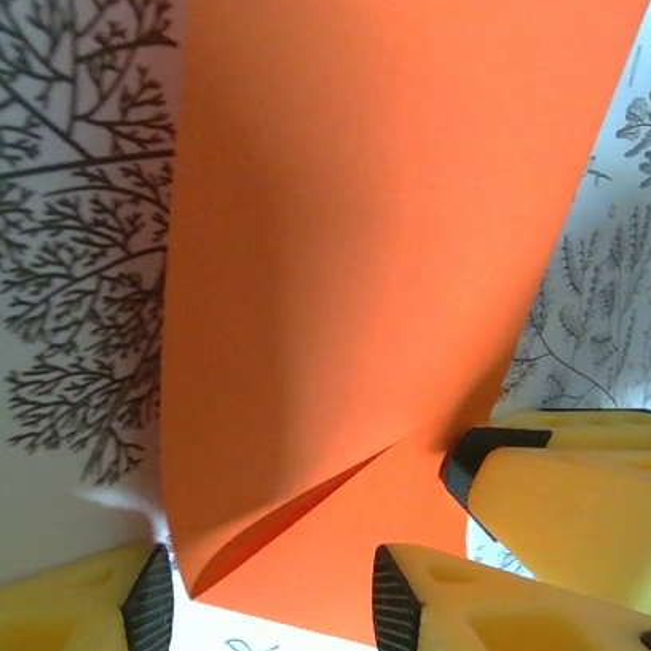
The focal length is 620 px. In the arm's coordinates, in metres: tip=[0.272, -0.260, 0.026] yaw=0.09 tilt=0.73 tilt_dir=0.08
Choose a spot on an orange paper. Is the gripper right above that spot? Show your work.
Orange paper: pixel (391, 118)
Where the gripper would land: (231, 537)
Gap right in the picture: about 0.030 m
Gap up in the picture: about 0.062 m
Picture right, in the arm's axes = (cos(yaw), sin(yaw)) = (cos(0.09), sin(0.09)) = (0.996, 0.090)
Picture up, in the arm's axes = (-sin(yaw), cos(yaw)) = (-0.090, 0.996)
Move = gap right * picture right + gap up * picture up = 0.030 * (0.996, 0.090) + 0.062 * (-0.090, 0.996) = (0.024, 0.064) m
Goal = tip + move = (0.272, -0.260) + (0.024, 0.064) = (0.296, -0.196) m
Length of the move = sqrt(0.024^2 + 0.064^2) = 0.068 m
Lined up (within 0.02 m)? 0.068 >= 0.02, so no
